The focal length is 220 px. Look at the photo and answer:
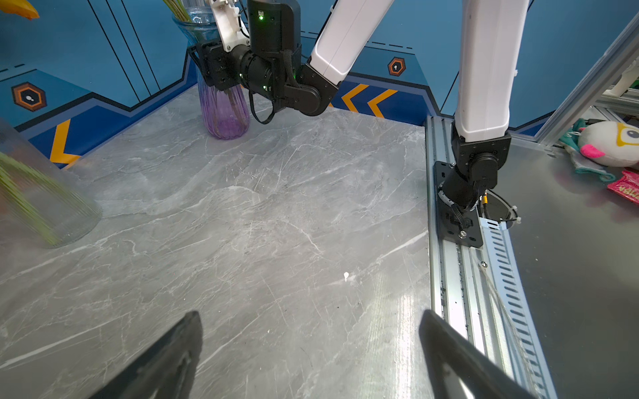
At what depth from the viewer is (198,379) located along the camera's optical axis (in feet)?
0.820

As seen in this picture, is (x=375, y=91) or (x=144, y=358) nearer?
(x=144, y=358)

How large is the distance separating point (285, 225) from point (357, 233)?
0.125 metres

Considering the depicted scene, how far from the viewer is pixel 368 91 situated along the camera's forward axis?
0.669 meters

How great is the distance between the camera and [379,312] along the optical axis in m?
0.305

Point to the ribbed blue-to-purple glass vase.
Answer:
(225, 110)

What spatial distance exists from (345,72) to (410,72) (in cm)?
40.2

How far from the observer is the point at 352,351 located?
27.5cm

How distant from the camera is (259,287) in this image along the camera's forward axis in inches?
12.55

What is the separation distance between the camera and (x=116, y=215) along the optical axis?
38.4cm

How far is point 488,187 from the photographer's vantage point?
1.205ft

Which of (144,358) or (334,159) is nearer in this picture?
(144,358)

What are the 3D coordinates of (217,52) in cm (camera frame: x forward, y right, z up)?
(35.9, -15.0, 21.5)

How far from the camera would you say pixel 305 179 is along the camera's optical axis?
46.1 cm

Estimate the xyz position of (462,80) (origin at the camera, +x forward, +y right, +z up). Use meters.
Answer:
(0.295, 0.200, 0.141)

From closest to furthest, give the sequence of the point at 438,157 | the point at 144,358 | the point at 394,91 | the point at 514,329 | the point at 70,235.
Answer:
the point at 144,358, the point at 514,329, the point at 70,235, the point at 438,157, the point at 394,91

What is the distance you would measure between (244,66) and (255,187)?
0.195m

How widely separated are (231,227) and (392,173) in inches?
13.55
